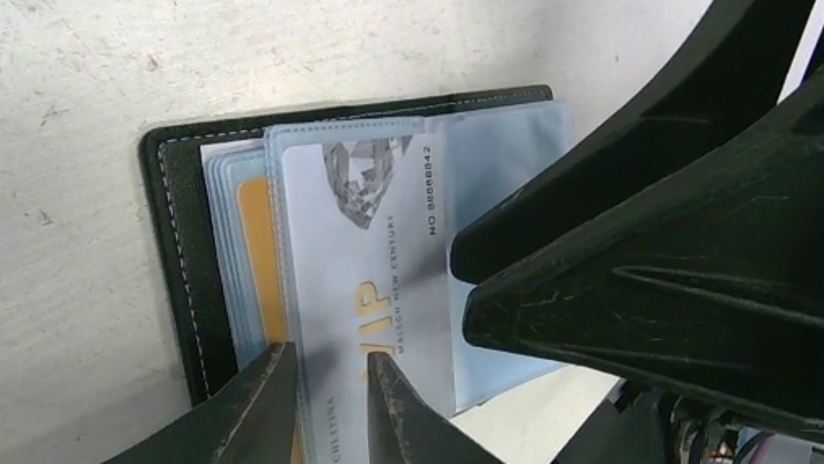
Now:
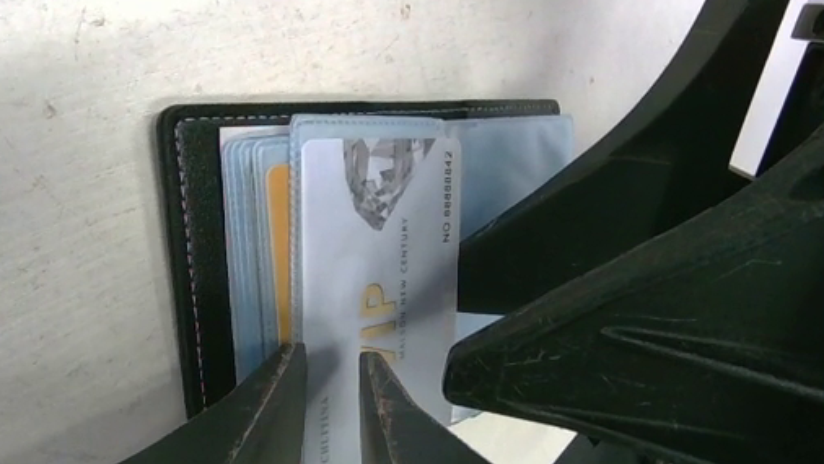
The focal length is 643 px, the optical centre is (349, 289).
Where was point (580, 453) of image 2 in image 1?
[607, 419]
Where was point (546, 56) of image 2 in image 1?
[575, 33]
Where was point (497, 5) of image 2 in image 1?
out of view
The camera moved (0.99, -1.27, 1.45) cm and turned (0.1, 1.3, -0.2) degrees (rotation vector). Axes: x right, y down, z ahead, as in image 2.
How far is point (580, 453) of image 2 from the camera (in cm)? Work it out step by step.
Same point in image 1: (607, 419)
Lens distortion: small
Corrected for the turn = (607, 419) rotated by (-0.1, -1.3, 0.2) degrees = (590, 420)
Parallax in y = 420 - 453 = -33 px
Pixels from centre = 420 - 289 = 131 px
Depth = (focal length * move down - pixels from centre * move ahead) / parallax = (643 * (-1.27) - 131 * 1.45) / (-33) = (-816.61 - 189.95) / (-33) = -1006.56 / (-33) = 30.5 cm
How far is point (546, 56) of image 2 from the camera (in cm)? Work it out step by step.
Same point in image 1: (575, 33)
Lens distortion: small
Corrected for the turn = (575, 33) rotated by (-0.1, -1.3, 0.2) degrees = (559, 37)
Parallax in y = 37 - 56 = -19 px
Pixels from centre = 37 - 289 = -252 px
Depth = (focal length * move down - pixels from centre * move ahead) / parallax = (643 * (-1.27) - (-252) * 1.45) / (-19) = (-816.61 - (-365.4)) / (-19) = -451.21 / (-19) = 23.7 cm
